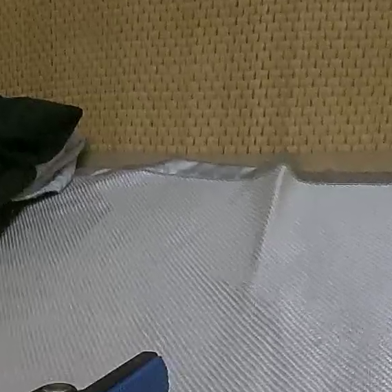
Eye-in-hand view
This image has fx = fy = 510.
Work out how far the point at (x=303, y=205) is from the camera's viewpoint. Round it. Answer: approx. 52 cm
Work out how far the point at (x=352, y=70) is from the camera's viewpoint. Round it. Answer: approx. 56 cm
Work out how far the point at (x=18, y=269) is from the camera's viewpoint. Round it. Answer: approx. 50 cm
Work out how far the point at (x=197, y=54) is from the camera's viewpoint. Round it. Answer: approx. 62 cm
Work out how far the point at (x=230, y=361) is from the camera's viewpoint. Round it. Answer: approx. 35 cm
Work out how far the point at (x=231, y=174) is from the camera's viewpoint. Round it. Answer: approx. 60 cm
